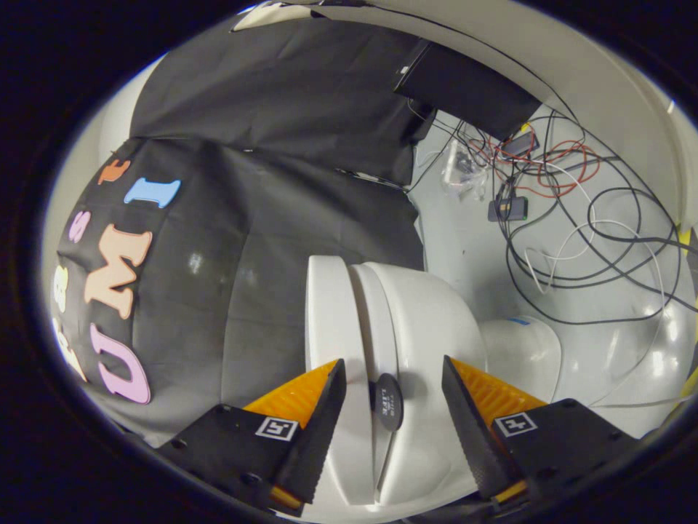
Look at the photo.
(1) pixel column 280, row 135 vs pixel column 223, row 271, which is further away
Solution: pixel column 280, row 135
(2) pixel column 358, row 107 vs pixel column 195, row 271, which is further away
Solution: pixel column 358, row 107
(3) pixel column 201, row 337 vs pixel column 291, row 145, which is further away
Solution: pixel column 291, row 145
(4) Estimate, in the real 3D scene, the distance from pixel column 510, row 153 to pixel column 358, row 107.
Solution: 27.2 inches
